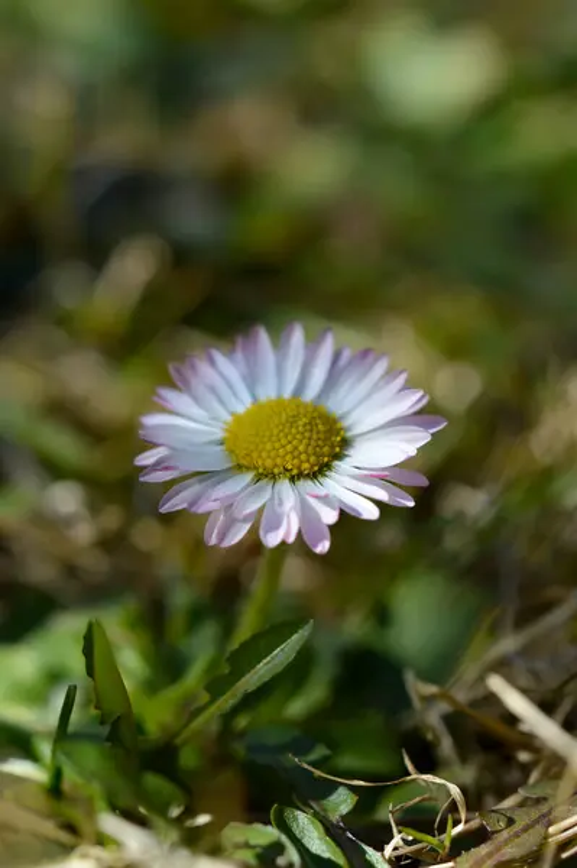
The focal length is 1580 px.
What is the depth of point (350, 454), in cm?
12.1
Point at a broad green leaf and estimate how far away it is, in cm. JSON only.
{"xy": [250, 670], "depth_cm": 11.7}
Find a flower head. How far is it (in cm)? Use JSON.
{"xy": [284, 437], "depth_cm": 12.0}
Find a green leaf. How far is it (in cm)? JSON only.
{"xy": [110, 690], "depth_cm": 11.6}
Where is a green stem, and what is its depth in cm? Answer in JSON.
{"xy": [261, 595], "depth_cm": 12.6}
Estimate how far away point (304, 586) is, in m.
0.154
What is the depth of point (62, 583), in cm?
15.3
